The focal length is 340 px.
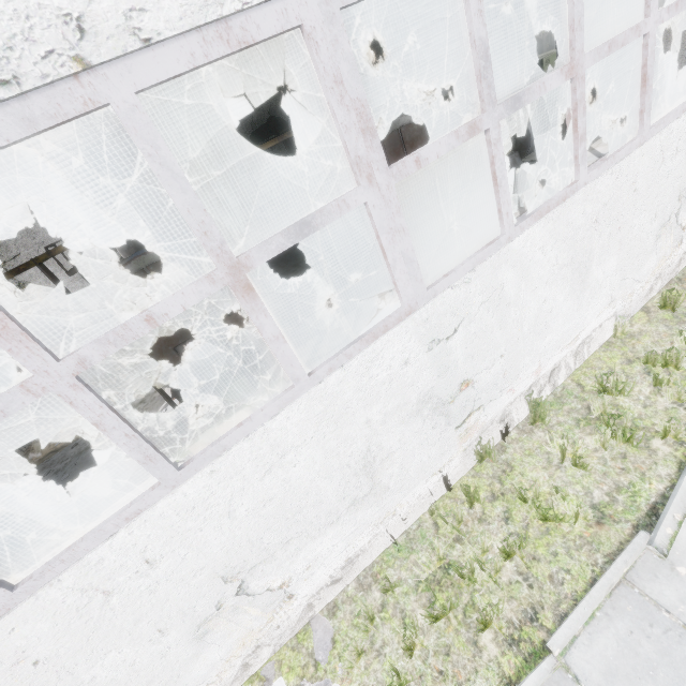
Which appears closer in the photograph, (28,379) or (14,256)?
(28,379)

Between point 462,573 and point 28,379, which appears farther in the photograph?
point 462,573

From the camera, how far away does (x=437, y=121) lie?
9812mm

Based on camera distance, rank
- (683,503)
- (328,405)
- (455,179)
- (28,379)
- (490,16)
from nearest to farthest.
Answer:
(28,379) < (328,405) < (683,503) < (455,179) < (490,16)

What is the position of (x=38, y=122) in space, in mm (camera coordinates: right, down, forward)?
(-1589, -1148, 1787)

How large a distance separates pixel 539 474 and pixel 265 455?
3528 millimetres

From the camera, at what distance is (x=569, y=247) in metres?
4.31

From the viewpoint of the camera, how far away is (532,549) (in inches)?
149

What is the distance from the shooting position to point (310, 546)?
146 inches

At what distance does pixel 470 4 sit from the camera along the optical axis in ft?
8.95

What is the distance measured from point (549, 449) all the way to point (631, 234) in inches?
131

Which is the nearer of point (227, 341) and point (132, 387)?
point (227, 341)

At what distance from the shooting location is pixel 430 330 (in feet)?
11.8

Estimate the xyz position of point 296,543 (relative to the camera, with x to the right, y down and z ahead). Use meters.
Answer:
(-0.49, 2.11, 3.61)

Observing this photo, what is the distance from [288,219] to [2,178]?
9693mm

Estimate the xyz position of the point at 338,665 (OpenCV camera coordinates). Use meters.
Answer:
(-0.05, 3.45, 3.68)

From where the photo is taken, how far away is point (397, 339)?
3398 millimetres

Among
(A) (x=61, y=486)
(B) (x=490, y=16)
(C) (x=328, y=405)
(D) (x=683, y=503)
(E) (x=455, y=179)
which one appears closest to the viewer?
(C) (x=328, y=405)

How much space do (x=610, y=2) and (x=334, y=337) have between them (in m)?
47.1

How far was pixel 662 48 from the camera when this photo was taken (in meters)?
12.7

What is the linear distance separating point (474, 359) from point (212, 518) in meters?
3.21

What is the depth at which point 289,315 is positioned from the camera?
9922 millimetres

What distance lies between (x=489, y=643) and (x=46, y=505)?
30.4ft
